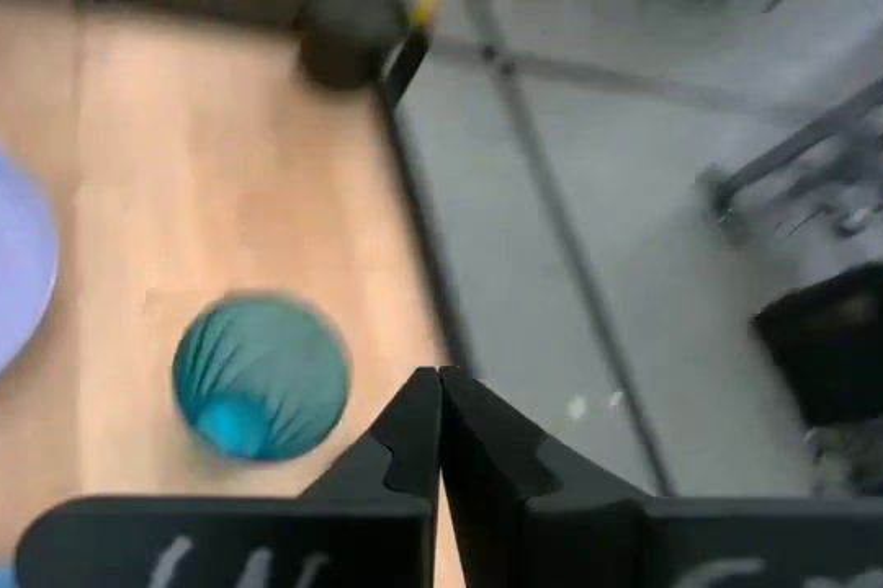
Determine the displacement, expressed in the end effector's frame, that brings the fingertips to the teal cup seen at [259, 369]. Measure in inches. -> 2.9 left, 2.8 down, 5.4 forward
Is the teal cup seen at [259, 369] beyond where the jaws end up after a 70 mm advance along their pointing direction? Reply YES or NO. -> YES
